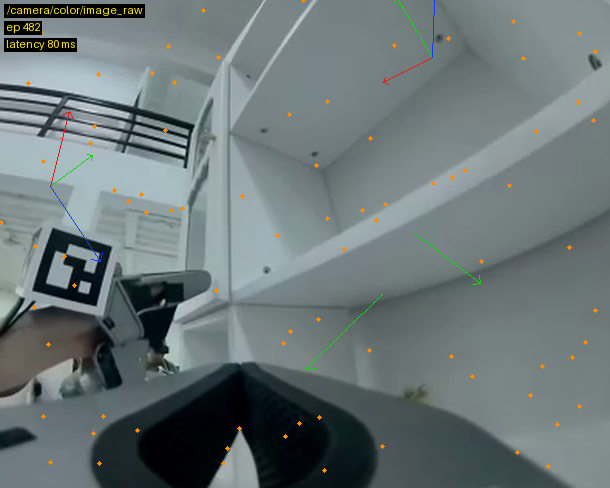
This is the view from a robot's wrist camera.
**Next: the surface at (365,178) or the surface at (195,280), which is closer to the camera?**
the surface at (195,280)

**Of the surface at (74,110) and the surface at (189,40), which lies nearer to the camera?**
the surface at (74,110)

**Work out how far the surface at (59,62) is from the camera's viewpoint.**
roughly 159cm

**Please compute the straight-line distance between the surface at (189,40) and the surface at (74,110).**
roughly 264cm

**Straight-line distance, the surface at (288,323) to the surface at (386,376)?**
roughly 19cm

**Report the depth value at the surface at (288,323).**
roughly 32cm

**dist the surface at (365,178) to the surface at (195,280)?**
roughly 38cm

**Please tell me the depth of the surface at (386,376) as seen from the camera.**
roughly 35cm

